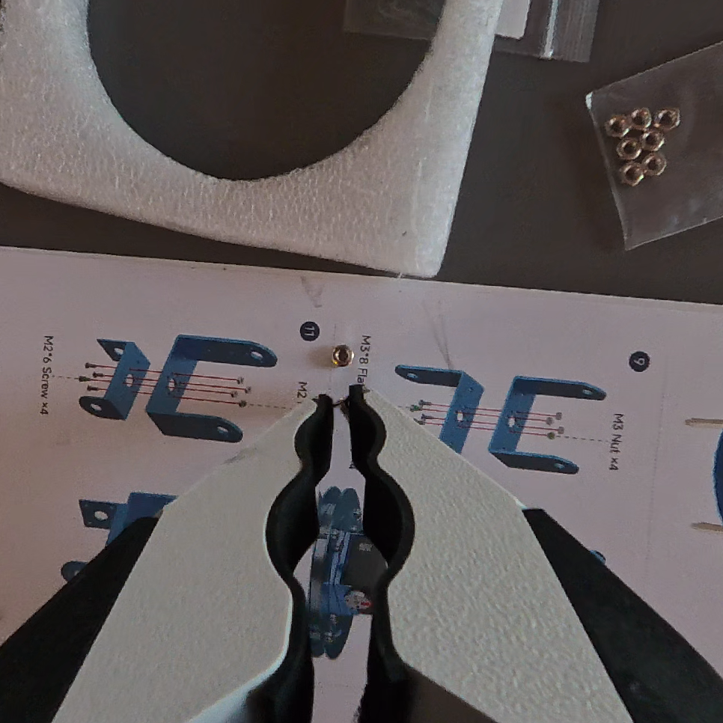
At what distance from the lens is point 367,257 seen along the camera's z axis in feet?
0.493

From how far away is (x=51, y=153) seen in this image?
15.5 centimetres

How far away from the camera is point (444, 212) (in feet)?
0.482

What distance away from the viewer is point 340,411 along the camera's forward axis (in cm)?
15.7

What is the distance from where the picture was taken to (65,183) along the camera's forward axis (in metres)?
0.155

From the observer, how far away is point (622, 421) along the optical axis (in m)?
0.156

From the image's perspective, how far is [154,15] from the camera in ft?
0.555

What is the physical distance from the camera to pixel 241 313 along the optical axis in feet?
0.533
